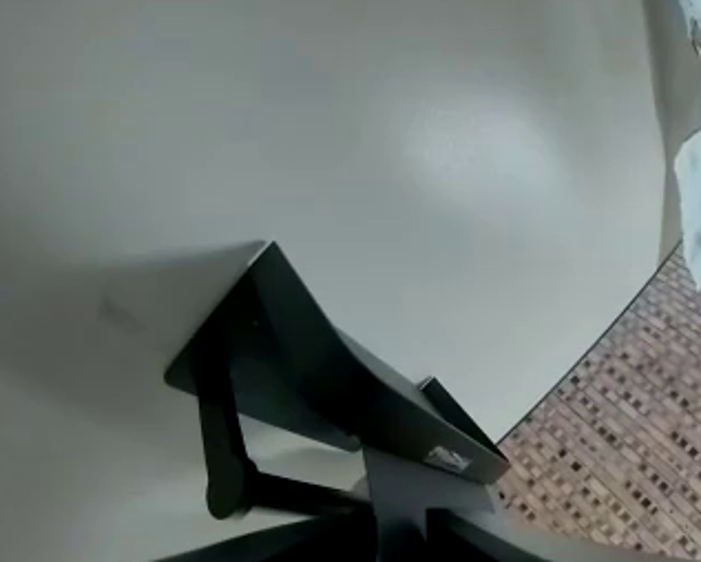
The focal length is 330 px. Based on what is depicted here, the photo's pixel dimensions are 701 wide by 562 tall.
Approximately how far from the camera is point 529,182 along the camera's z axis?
21.8cm

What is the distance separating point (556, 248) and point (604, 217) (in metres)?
0.077

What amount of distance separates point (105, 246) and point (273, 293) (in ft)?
0.259

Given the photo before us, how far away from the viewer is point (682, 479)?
1083 millimetres

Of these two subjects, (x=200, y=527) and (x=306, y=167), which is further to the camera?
(x=200, y=527)

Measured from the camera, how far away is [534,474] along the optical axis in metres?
1.666

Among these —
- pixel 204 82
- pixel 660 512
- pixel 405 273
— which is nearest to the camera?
pixel 204 82

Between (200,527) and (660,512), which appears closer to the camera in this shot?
(200,527)

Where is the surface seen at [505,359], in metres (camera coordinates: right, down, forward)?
(0.153, 0.075, 0.301)

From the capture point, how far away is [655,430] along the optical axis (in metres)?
1.337

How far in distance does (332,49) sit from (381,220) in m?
0.088

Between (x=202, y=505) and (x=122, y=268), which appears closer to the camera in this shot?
(x=122, y=268)

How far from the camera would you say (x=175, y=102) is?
0.421ft

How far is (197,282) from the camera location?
0.527 feet

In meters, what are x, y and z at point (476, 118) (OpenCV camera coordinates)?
(0.070, -0.098, 0.183)

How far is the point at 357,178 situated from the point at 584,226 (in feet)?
0.755

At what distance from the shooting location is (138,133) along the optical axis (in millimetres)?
127

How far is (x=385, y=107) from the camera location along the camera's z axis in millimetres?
163

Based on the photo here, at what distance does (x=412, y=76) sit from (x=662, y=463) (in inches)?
90.36

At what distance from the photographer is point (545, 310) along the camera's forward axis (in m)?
0.295

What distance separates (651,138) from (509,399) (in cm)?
32.9

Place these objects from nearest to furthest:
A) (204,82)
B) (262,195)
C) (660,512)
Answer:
(204,82)
(262,195)
(660,512)

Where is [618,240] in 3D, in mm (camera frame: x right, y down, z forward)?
(288, -58, 302)
